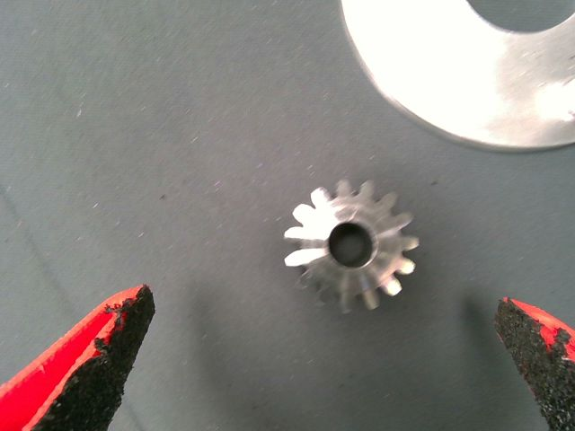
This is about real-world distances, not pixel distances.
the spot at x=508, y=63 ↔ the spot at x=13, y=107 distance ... 19.5 centimeters
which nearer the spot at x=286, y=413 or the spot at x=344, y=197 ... the spot at x=344, y=197
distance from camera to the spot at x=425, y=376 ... 13.0 centimeters
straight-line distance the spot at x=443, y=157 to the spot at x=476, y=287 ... 5.1 centimeters
